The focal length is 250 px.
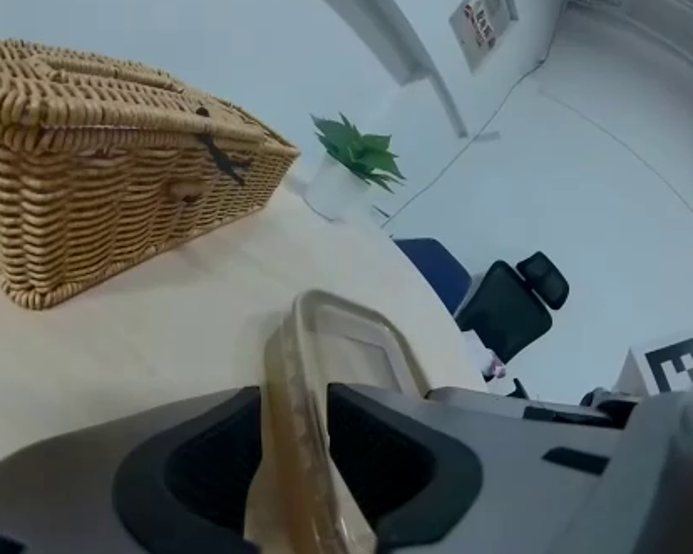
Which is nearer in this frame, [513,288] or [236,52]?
[236,52]

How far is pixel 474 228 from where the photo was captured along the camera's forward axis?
1.524m

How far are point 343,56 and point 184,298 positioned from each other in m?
1.187

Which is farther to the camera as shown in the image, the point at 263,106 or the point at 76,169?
the point at 263,106

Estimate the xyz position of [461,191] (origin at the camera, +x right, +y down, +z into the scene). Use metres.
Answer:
(0.744, -0.529, 1.557)

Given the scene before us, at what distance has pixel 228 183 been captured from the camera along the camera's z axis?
169 millimetres

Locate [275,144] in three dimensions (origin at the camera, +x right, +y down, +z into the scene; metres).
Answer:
(-0.059, -0.117, 0.199)

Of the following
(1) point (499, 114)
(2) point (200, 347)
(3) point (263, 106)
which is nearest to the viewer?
(2) point (200, 347)

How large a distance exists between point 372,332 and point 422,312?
293 mm

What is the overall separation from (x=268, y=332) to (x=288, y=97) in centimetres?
105.9

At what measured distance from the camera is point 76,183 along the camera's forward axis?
0.175ft

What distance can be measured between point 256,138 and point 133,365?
16.1 cm

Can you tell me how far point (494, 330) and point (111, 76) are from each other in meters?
1.633

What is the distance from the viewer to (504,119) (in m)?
1.424

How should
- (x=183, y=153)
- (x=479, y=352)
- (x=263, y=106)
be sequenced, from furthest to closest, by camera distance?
(x=479, y=352) → (x=263, y=106) → (x=183, y=153)

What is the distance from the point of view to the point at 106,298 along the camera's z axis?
9.6cm

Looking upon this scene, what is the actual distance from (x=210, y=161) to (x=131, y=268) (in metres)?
0.083

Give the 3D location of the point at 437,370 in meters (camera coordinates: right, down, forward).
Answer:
(0.120, 0.120, 0.321)

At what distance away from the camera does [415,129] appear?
1.299 metres

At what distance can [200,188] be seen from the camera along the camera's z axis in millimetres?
128

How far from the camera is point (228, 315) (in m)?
0.154

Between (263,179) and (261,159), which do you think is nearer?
(261,159)

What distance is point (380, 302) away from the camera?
34.5 cm
